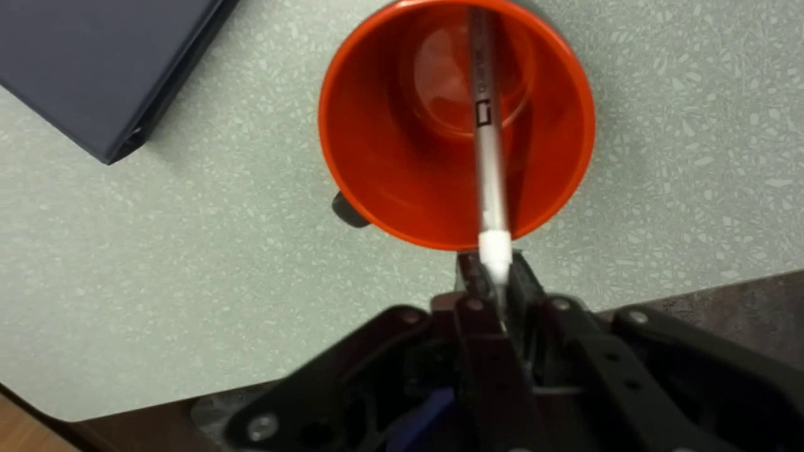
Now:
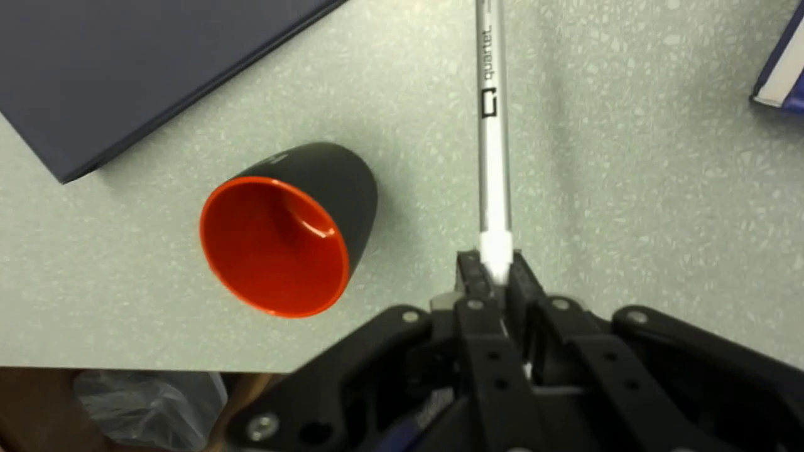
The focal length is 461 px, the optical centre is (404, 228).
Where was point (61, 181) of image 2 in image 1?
[105, 159]
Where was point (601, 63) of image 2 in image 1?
out of view
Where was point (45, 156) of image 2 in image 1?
[76, 129]
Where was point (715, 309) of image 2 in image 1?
out of view
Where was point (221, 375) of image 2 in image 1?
hidden
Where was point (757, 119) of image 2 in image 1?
out of view
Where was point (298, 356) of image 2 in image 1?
hidden
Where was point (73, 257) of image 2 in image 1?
[151, 268]
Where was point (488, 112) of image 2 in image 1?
moved
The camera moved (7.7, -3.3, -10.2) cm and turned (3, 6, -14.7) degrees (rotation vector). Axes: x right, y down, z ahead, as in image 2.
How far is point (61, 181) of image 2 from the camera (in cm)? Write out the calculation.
Same point in image 1: (105, 159)
Lens distortion: small
With the camera's turn undone = (105, 159) rotated by (-3, -6, 14.7) degrees = (63, 95)
Shift in y = 95 − 181 = -86 px
Pixels from centre = 95 − 228 = -133 px
Depth = (focal length × move down − pixels from centre × move ahead) ÷ shift = (461 × (-3.3) − (-133) × (-10.2)) ÷ (-86) = (-1521.3 − 1356.6) ÷ (-86) = -2877.9 ÷ (-86) = 33.5 cm
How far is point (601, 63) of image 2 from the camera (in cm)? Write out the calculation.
Same point in image 1: out of view, so can't triangulate
Depth ≈ 24.7 cm
